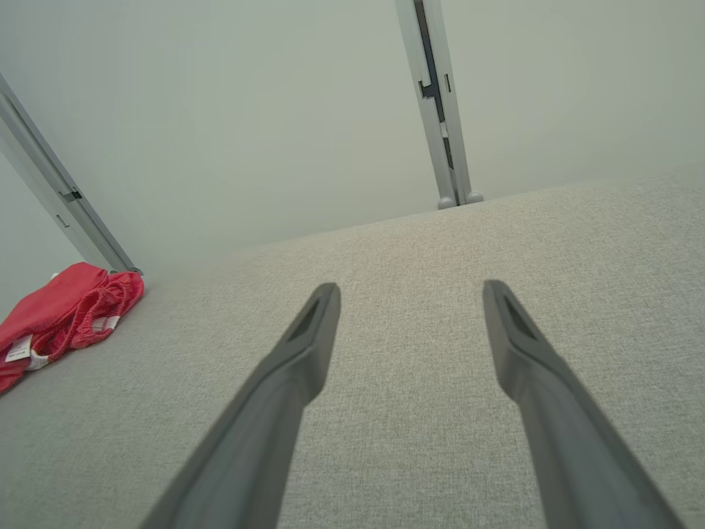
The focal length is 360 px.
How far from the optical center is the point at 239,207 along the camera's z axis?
100.0 centimetres

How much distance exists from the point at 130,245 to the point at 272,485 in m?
1.263

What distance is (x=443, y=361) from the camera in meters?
0.259

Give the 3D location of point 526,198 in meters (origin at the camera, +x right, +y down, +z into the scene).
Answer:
(0.230, -0.088, 0.452)

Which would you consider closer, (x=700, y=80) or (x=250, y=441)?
(x=250, y=441)

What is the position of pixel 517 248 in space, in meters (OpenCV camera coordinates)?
(0.164, -0.016, 0.342)

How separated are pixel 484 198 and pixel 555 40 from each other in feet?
1.129

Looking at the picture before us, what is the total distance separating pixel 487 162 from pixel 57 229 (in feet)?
3.495

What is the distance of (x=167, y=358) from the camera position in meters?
0.391

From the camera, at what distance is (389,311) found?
0.326 meters

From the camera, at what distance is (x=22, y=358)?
0.466 metres

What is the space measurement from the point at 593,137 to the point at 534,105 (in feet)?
0.476

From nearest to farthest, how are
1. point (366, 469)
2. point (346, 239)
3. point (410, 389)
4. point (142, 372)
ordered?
point (366, 469), point (410, 389), point (142, 372), point (346, 239)

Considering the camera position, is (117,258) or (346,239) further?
(117,258)

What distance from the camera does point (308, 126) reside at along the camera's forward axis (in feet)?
2.780

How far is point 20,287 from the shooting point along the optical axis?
0.874 metres

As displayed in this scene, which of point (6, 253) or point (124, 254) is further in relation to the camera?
point (124, 254)

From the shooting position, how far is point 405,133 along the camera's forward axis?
2.645 ft

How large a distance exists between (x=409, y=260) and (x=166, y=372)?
266 millimetres

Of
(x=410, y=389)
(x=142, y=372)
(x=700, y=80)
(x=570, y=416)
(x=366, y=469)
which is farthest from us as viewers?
(x=700, y=80)

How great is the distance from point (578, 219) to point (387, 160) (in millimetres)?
554

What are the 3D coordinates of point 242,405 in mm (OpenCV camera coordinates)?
(-21, 27, 72)

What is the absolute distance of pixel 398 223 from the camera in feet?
1.660
